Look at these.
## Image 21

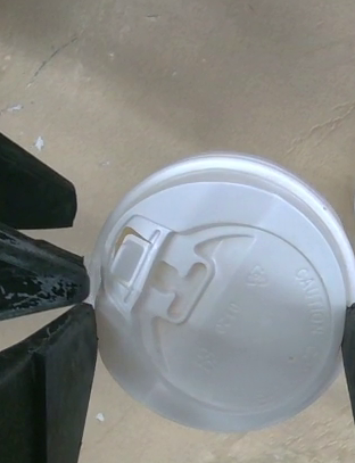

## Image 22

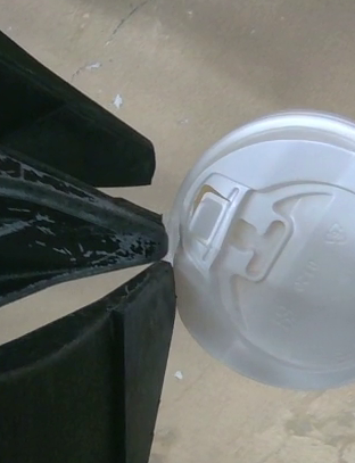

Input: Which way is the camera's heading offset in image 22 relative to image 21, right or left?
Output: left
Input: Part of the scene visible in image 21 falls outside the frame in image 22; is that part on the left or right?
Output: right
